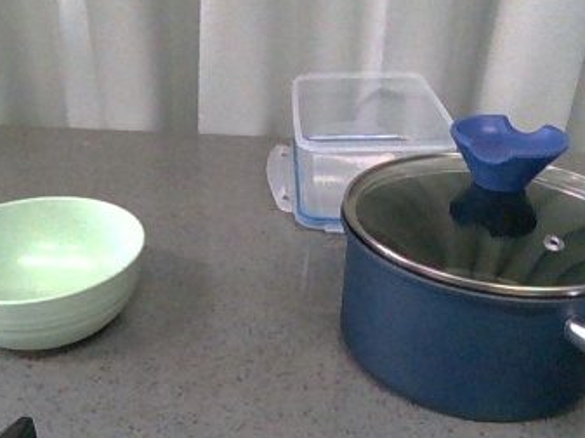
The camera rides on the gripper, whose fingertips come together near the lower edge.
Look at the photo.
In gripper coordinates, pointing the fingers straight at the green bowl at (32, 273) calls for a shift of 16cm to the left and 17cm down.
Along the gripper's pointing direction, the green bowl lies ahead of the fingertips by 34cm.
